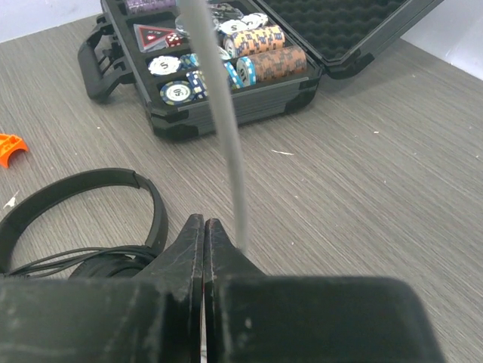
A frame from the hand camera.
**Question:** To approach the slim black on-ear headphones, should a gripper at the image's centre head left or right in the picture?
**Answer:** left

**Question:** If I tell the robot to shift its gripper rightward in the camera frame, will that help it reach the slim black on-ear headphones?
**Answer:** no

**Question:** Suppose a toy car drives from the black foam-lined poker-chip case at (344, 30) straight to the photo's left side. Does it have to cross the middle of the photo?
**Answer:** yes

